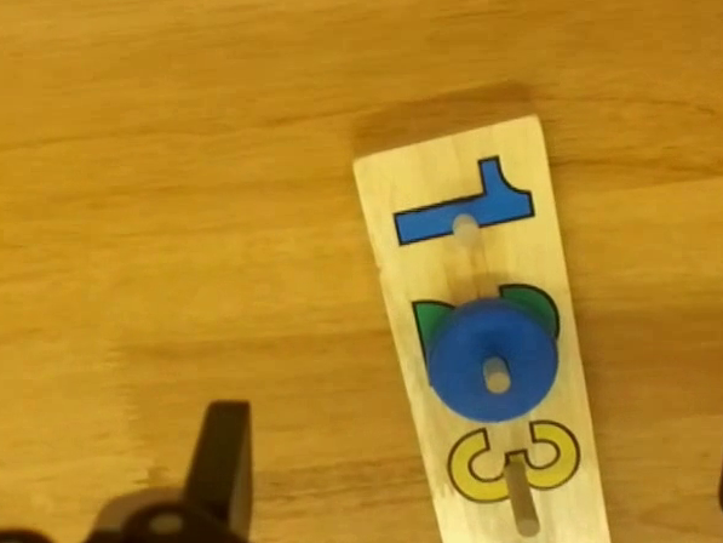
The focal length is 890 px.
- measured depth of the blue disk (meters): 0.254
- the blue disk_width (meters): 0.037
